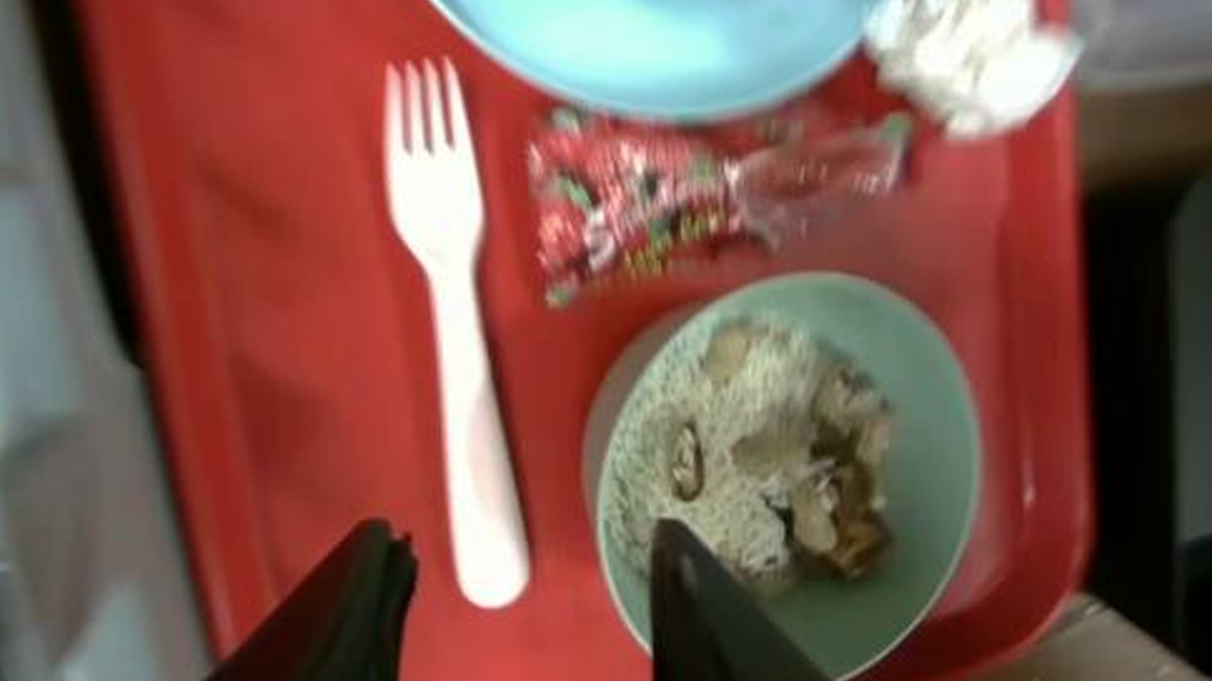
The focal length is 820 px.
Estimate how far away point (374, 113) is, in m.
0.228
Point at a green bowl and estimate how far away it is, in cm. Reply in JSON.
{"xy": [930, 421], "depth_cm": 24.4}
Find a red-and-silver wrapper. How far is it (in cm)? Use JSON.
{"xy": [717, 196], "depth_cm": 25.0}
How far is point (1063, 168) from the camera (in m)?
0.279
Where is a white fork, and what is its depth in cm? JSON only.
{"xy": [457, 324], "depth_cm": 23.4}
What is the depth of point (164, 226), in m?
0.207
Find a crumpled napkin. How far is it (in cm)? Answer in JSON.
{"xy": [972, 41], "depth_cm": 23.4}
